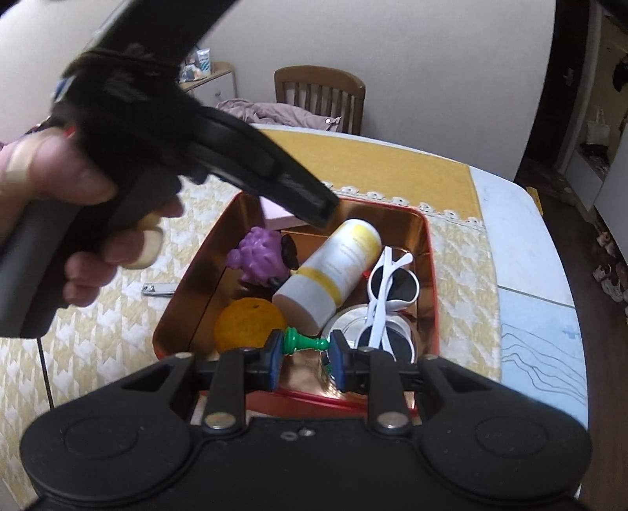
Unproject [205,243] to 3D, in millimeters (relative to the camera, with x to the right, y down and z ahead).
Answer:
(-84, -21, 230)

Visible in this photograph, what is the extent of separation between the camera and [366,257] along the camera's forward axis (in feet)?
0.781

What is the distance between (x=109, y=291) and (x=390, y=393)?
1.049 ft

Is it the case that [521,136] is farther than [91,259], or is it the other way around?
[521,136]

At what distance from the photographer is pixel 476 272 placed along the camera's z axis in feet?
0.925

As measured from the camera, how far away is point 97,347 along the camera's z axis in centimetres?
22.7

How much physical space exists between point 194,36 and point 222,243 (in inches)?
7.94

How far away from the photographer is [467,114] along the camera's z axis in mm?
905

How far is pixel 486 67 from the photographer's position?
0.733 metres

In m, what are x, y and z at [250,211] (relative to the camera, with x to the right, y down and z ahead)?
(-0.059, -0.058, 0.289)

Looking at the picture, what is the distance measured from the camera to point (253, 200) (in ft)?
0.919

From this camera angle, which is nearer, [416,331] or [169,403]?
[169,403]

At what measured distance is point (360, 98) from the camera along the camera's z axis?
829mm

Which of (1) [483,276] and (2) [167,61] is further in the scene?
(1) [483,276]

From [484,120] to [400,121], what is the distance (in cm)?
35.5

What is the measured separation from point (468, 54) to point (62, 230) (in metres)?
1.207

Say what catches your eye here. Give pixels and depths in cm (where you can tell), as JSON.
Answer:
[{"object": "red metal tin", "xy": [426, 252], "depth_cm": 22.9}, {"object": "green plastic chess pawn", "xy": [302, 343]}]

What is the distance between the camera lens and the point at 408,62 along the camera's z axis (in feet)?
2.765
